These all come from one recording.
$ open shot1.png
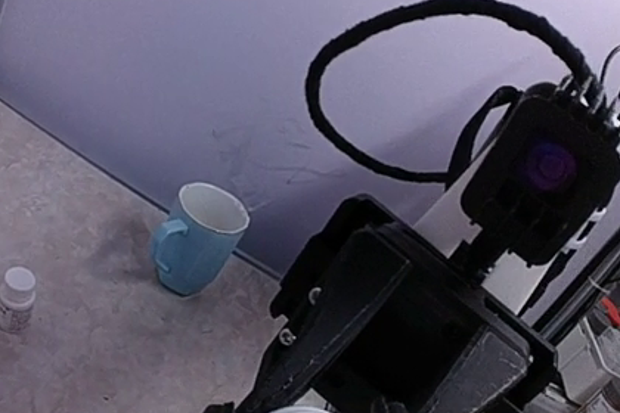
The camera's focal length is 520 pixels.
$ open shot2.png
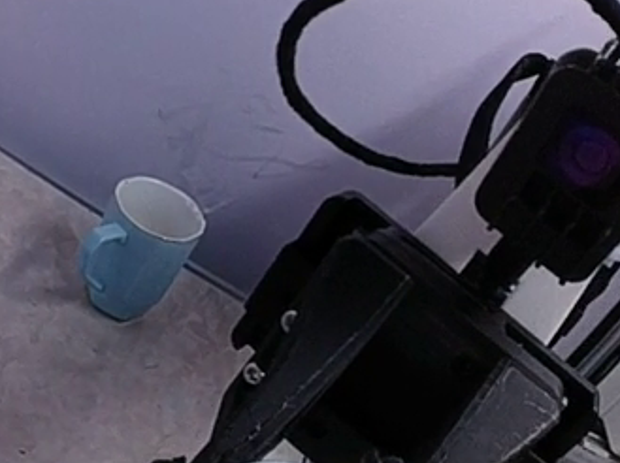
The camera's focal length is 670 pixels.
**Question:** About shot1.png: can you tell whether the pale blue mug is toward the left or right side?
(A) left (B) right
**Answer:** A

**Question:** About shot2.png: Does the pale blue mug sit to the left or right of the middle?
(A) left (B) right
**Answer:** A

